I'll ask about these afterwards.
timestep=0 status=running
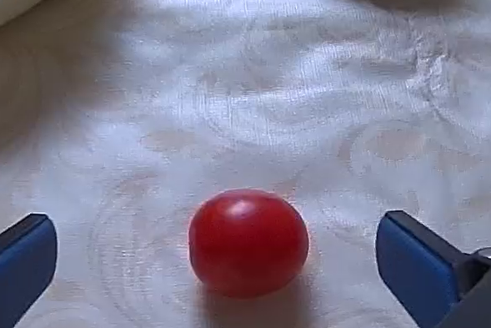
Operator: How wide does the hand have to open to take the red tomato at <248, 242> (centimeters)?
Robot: 3.3 centimeters
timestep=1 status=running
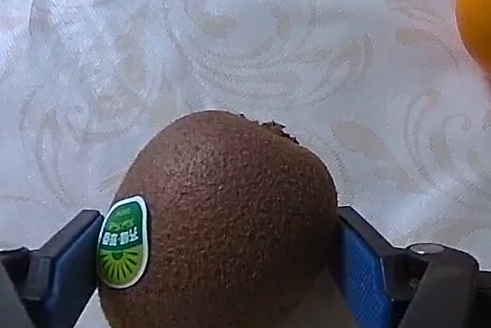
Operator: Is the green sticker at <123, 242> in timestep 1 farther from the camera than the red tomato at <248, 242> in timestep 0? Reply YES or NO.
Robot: NO
